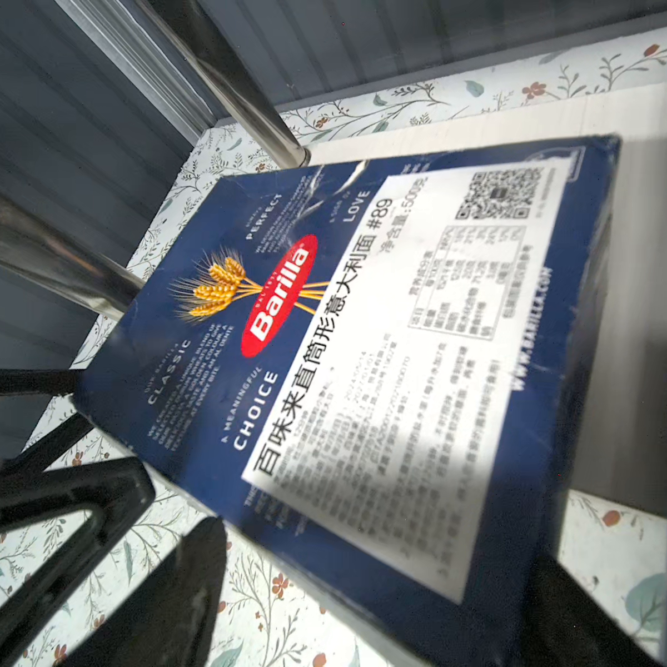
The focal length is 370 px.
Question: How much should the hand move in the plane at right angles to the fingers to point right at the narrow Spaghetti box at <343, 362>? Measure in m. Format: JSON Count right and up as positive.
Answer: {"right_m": -0.004, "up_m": 0.026}

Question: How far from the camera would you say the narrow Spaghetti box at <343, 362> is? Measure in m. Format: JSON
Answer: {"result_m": 0.114}

